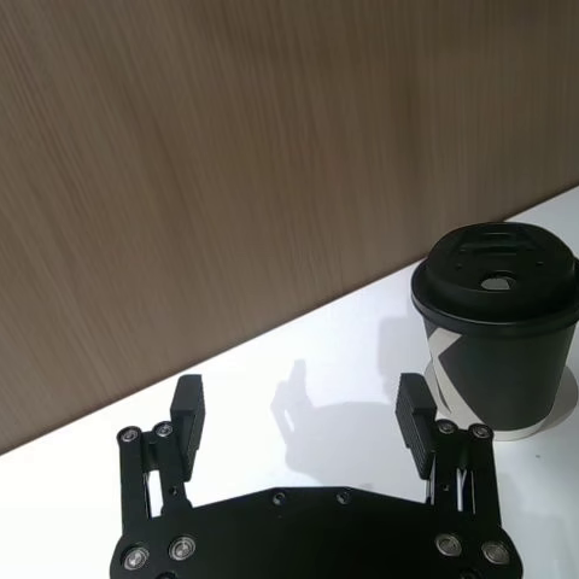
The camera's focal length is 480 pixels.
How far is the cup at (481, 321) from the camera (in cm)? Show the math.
Physical size: about 8.4 cm
Edge pixels: (411, 299), (570, 349)
Size in pixels = sqrt((570 - 411)^2 + (349 - 299)^2) = 167 px
Depth = focal length * physical size / size in pixels = 480 * 8.4 / 167 = 24.1 cm
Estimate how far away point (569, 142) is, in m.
0.53
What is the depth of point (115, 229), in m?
0.34
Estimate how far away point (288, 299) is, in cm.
43.5
